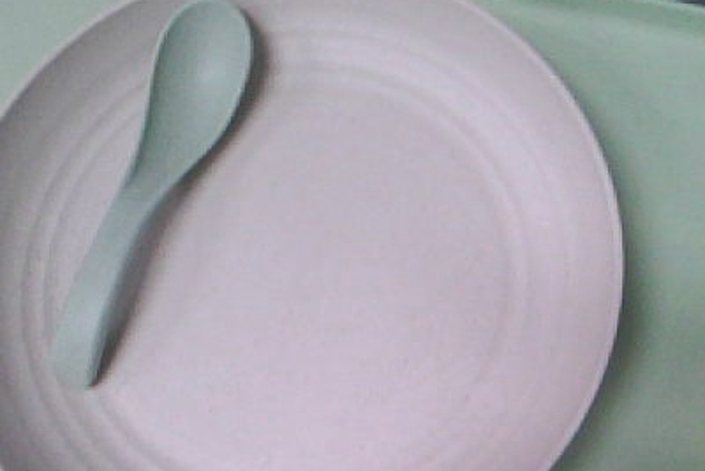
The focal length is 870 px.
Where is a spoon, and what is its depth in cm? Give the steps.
Position in the image: (205, 50)
Edge pixels: (85, 386), (225, 0)
Span in the image = √((225 - 85)² + (386 - 0)²) = 411 px
True span ≈ 14.5 cm
Depth = focal length · true span / span in the image = 870 · 14.5 / 411 = 30.7 cm
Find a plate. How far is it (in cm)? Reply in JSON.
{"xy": [362, 357], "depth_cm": 30.6}
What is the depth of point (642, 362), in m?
0.305
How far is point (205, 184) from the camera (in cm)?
32.0
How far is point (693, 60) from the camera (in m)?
0.324
